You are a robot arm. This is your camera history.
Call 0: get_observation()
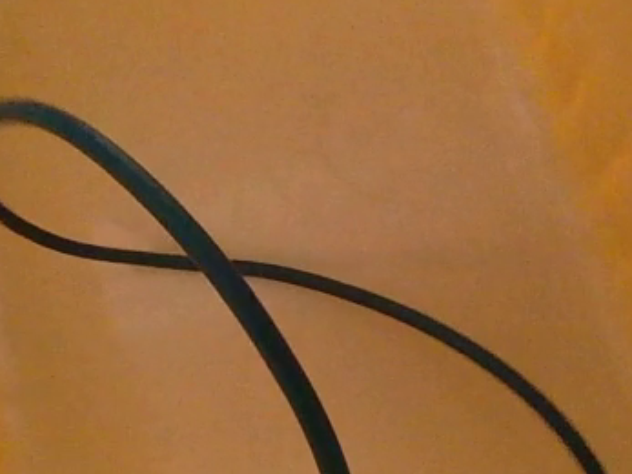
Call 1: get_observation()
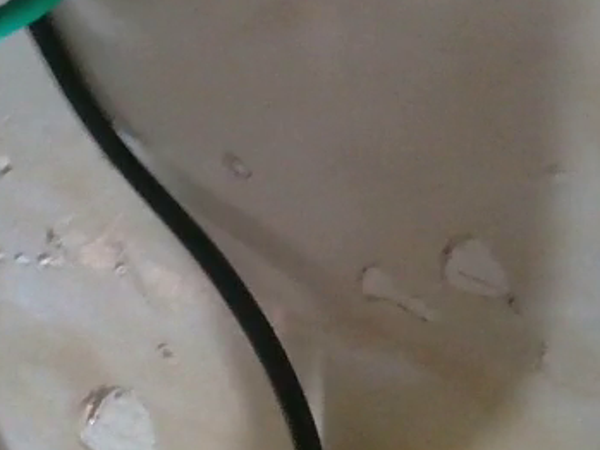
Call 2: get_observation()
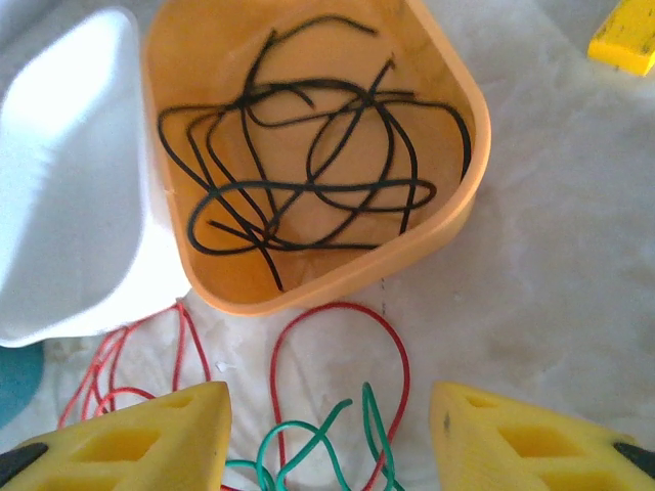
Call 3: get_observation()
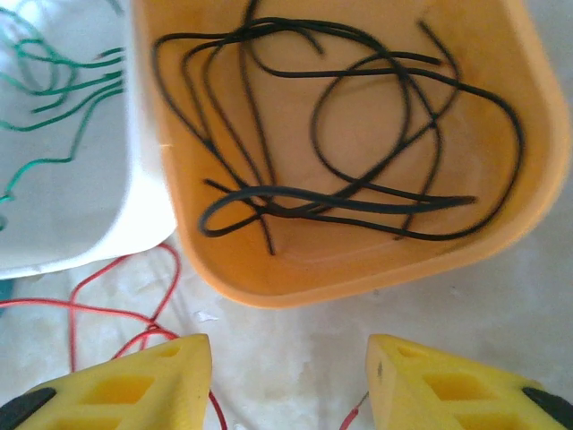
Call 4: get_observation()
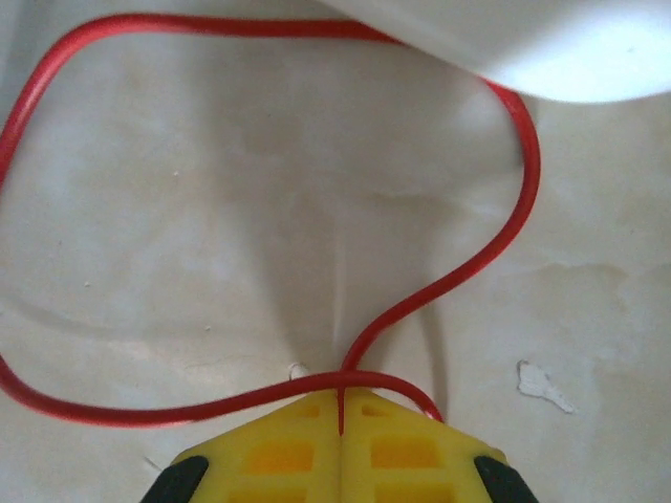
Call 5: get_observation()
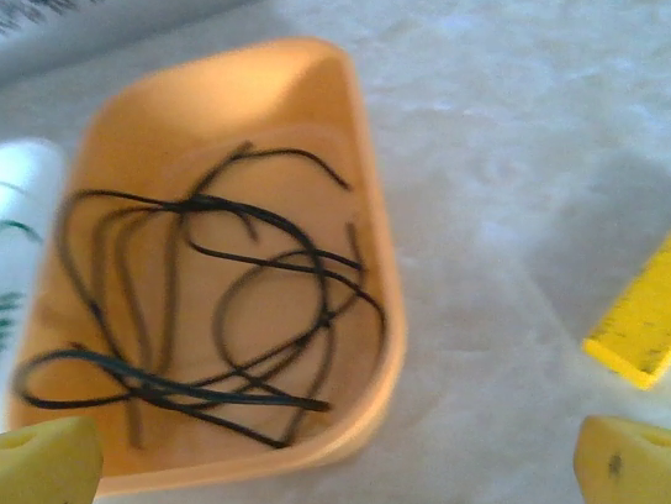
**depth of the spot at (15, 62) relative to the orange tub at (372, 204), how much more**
277 millimetres

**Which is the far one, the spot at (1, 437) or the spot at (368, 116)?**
The spot at (368, 116)

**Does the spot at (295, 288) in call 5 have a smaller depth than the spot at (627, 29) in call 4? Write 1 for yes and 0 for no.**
0

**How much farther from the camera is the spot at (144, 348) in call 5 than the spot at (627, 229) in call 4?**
176 millimetres

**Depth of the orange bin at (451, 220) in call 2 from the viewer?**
161 millimetres

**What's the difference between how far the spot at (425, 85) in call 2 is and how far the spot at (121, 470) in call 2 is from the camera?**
176 millimetres

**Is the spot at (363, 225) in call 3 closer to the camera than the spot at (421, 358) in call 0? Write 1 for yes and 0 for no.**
0

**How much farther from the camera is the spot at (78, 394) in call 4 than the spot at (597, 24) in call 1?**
25 millimetres

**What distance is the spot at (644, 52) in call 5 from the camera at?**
311 millimetres

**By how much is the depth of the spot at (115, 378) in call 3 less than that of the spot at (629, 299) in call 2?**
110 millimetres

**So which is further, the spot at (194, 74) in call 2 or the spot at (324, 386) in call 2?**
The spot at (194, 74) in call 2

